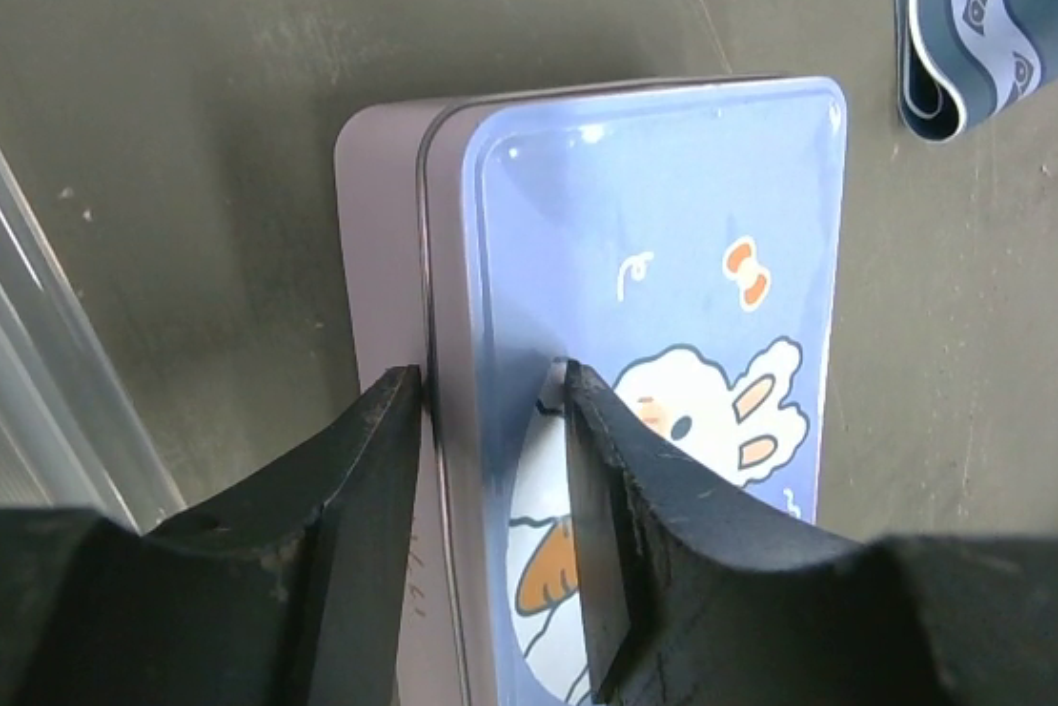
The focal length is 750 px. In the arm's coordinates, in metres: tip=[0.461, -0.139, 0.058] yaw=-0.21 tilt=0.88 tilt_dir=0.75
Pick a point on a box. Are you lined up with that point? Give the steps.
Box: at (637, 229)
Where the gripper would land, going straight down: (489, 385)
Gap right in the picture ≈ 0.030 m
Gap up in the picture ≈ 0.030 m
Picture right, in the arm's axes = (cos(yaw), sin(yaw)) = (cos(-0.21), sin(-0.21)) = (0.978, -0.208)
Picture up, in the arm's axes = (-sin(yaw), cos(yaw)) = (0.208, 0.978)
Move = gap right * picture right + gap up * picture up = 0.030 * (0.978, -0.208) + 0.030 * (0.208, 0.978) = (0.036, 0.023) m
New position = tip + move = (0.461, -0.139) + (0.036, 0.023) = (0.497, -0.116) m
Distance to move = sqrt(0.036^2 + 0.023^2) = 0.043 m
Lined up (within 0.02 m)? 0.043 >= 0.02, so no
